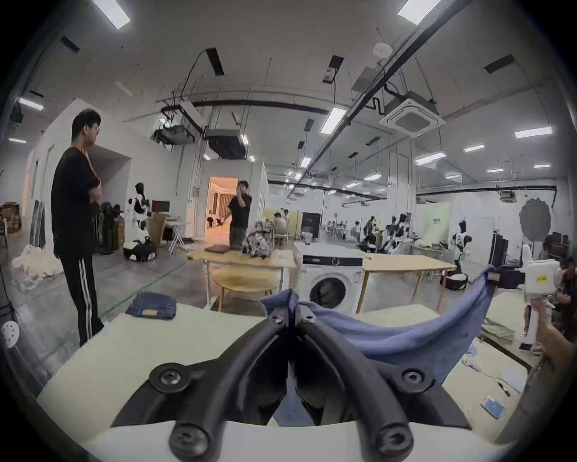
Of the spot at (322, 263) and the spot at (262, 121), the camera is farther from the spot at (262, 121).
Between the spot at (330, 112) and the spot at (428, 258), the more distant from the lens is the spot at (330, 112).
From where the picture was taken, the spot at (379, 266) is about 160 cm away.
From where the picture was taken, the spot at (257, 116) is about 608 cm away.
